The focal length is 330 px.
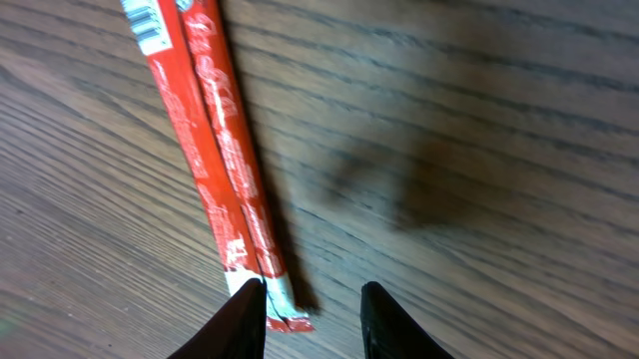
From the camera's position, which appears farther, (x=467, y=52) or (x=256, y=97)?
(x=256, y=97)

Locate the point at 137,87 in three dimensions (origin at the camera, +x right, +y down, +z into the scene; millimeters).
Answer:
(-66, -34, 119)

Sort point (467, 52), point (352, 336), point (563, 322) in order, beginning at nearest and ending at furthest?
point (467, 52) < point (563, 322) < point (352, 336)

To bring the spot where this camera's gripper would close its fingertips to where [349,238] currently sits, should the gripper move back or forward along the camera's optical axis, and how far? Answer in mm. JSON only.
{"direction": "forward", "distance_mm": 22}

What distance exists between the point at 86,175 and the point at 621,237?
0.200 meters

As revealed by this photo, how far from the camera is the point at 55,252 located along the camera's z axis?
0.596 ft

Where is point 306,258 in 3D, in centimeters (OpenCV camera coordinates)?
(-0.4, 3.2, 12.6)

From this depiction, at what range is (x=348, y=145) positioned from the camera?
10.3 cm

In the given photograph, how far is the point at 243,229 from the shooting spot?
0.118 metres

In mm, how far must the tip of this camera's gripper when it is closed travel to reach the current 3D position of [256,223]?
35

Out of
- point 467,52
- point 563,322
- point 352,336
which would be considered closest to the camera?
point 467,52

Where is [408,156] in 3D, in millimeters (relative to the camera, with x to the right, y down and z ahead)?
(28, -7, 98)

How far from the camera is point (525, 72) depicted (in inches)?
3.18

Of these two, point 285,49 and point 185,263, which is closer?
point 285,49

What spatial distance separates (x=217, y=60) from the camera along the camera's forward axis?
98 mm

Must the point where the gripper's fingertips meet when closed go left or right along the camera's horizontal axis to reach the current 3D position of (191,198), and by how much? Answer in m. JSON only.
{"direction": "left", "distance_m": 0.051}

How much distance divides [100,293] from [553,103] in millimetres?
227

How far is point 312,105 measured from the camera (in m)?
0.101

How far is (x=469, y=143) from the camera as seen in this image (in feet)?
0.300

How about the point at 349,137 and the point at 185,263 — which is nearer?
the point at 349,137

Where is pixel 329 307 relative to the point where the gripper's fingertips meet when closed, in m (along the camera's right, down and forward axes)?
(0.006, 0.018, 0.038)

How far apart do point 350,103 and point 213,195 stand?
0.191ft

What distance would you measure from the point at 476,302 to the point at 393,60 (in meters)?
0.085

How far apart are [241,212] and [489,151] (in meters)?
0.082

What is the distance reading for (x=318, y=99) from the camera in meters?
0.100

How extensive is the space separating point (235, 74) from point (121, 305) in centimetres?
15.6

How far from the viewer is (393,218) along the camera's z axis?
0.108 metres
